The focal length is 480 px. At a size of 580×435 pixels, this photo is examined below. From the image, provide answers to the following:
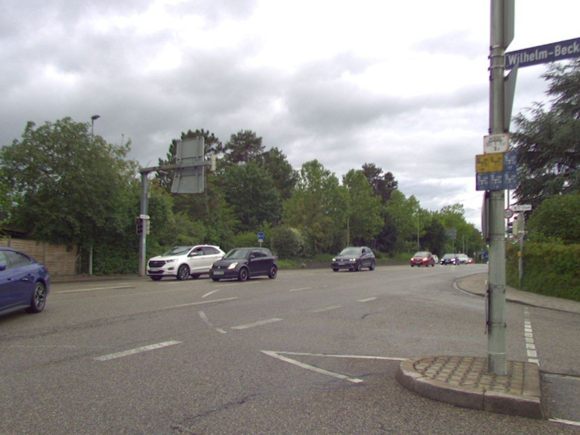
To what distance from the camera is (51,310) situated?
10.5 metres

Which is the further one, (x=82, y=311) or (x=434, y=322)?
(x=82, y=311)

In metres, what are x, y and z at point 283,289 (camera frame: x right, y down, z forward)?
(-0.23, 2.38, 16.25)

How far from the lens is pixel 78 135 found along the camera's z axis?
84.9 ft

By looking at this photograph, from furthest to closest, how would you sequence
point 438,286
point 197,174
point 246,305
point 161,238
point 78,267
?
point 161,238
point 78,267
point 197,174
point 438,286
point 246,305

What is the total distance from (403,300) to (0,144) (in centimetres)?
2088

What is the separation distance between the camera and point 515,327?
367 inches

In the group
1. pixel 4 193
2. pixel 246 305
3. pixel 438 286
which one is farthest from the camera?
pixel 4 193

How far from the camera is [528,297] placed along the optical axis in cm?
1534

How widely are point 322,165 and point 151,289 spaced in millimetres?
39736

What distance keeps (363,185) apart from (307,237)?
675 inches

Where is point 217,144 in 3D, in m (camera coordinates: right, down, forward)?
(-7.56, -7.36, 50.54)

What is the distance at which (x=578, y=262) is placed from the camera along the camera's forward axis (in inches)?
628

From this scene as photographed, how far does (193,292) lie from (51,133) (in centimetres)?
1537

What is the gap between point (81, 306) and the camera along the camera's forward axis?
36.6 feet

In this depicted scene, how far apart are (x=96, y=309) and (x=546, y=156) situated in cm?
2945

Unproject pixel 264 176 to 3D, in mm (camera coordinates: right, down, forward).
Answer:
(-3738, -5885, 72438)

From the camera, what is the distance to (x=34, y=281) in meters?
10.5

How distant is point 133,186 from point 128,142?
4247 mm

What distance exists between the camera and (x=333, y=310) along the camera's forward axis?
11.2m

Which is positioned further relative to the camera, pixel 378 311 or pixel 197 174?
pixel 197 174

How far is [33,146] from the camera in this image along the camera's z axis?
24.4 meters

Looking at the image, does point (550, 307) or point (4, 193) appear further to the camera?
point (4, 193)
